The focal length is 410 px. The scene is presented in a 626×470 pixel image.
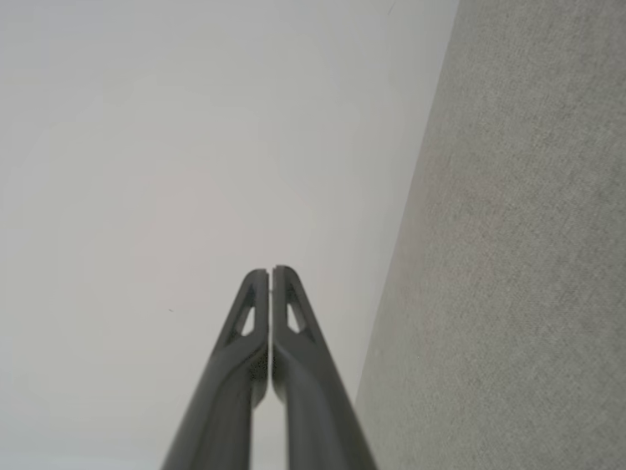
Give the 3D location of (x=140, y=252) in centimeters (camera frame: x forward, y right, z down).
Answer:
(58.4, -25.4, 2.5)

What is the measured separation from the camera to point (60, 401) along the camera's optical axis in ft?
2.22

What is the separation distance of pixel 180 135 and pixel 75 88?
139mm

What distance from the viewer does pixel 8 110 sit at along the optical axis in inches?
18.76

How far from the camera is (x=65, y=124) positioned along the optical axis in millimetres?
501

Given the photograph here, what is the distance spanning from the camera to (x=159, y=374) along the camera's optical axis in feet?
2.25

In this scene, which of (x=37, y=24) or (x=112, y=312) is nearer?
(x=37, y=24)

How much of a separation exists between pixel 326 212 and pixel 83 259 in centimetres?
37.0

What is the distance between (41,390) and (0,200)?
0.35 meters

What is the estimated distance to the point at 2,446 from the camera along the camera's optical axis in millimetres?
696

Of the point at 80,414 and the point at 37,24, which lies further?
the point at 80,414

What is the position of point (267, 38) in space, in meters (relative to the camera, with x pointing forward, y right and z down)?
(0.523, -0.059, -0.251)

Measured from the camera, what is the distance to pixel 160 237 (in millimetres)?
579

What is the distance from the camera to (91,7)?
460 mm

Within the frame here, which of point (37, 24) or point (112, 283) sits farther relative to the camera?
point (112, 283)

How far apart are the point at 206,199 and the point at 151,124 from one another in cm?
12.2

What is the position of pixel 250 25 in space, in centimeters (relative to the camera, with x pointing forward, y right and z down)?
(51.3, -7.9, -26.3)

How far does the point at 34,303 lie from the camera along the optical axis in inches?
23.47

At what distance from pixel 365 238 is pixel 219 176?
23.5 centimetres

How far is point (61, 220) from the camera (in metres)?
0.55

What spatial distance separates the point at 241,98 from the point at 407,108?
0.750 feet
